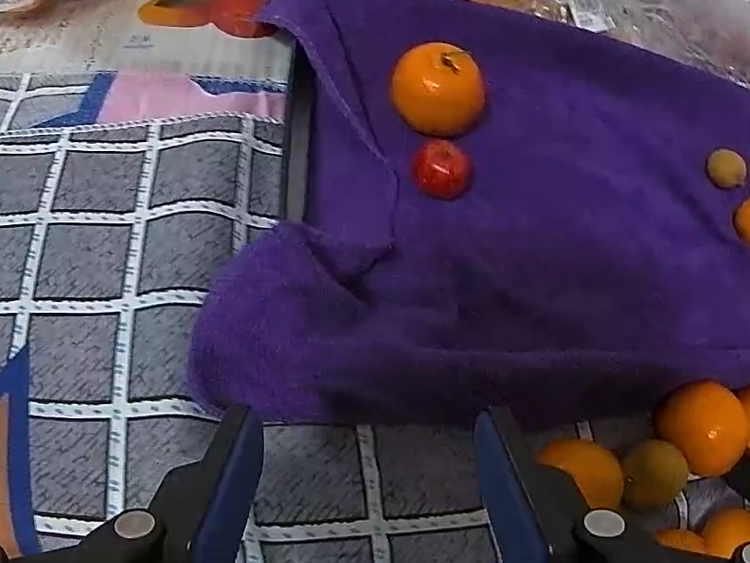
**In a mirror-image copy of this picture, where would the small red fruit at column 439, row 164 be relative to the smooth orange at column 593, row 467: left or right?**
right

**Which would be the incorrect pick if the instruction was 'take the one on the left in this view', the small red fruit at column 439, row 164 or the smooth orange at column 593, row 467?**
the smooth orange

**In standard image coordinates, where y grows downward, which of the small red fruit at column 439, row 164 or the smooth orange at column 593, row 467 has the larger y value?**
the smooth orange

